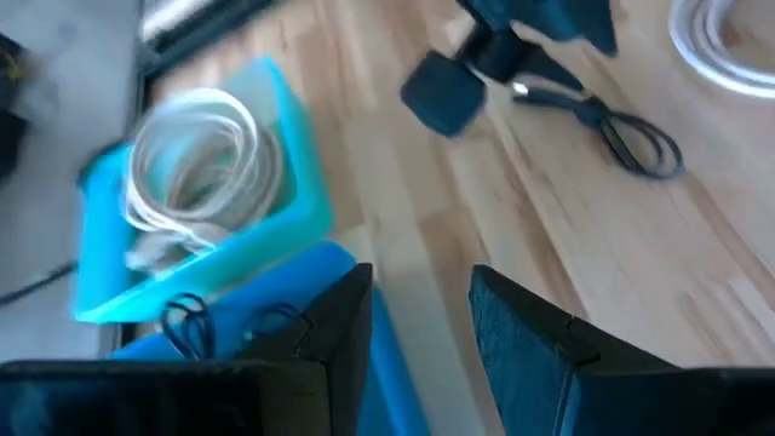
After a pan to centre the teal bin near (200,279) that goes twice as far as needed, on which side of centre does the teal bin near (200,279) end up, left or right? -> right
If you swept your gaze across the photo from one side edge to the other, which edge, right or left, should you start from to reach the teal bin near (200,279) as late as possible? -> right
